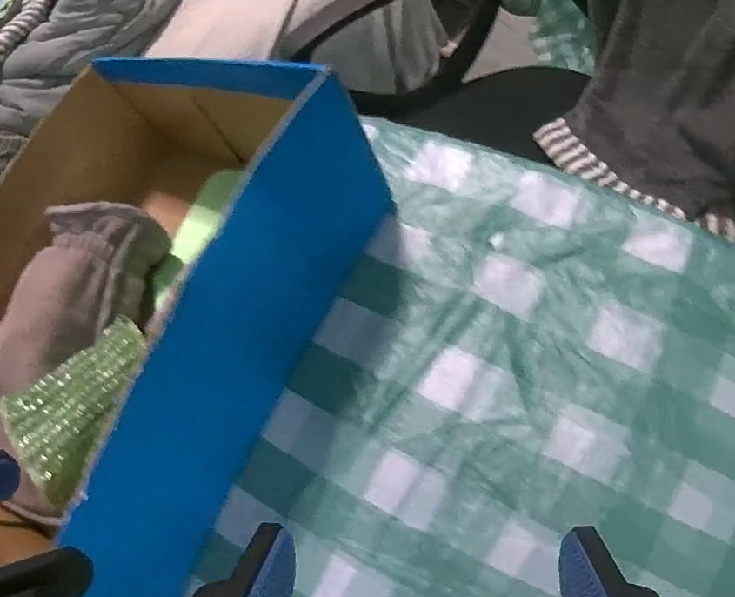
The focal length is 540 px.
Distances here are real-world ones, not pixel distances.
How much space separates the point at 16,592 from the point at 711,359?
0.301 m

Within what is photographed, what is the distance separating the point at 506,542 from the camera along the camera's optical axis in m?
0.227

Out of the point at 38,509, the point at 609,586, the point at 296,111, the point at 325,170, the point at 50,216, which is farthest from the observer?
the point at 50,216

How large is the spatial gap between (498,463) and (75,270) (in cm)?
27.1

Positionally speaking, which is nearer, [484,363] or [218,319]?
[218,319]

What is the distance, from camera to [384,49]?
113.4 cm

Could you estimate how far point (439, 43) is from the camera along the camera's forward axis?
1300 mm

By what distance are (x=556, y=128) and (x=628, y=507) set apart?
0.484 metres

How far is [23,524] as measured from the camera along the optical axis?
29.3 cm

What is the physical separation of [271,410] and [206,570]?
9.9 centimetres

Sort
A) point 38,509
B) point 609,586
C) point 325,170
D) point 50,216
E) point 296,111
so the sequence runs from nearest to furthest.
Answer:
1. point 609,586
2. point 296,111
3. point 325,170
4. point 38,509
5. point 50,216

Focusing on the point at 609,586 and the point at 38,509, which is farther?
the point at 38,509

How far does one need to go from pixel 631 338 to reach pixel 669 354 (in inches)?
0.86

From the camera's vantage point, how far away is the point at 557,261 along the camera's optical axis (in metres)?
0.280

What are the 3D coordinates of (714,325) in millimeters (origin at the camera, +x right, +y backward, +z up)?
(180, -240, -7)

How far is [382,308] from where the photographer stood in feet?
0.978

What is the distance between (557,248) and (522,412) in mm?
94

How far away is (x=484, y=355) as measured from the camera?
269 mm

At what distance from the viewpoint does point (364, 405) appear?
0.277 m

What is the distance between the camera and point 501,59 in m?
1.338

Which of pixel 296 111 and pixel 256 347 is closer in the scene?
pixel 296 111

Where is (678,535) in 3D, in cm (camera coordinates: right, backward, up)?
(14.6, -20.3, -10.6)

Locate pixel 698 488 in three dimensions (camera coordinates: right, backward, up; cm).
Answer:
(15.8, -20.9, -8.5)
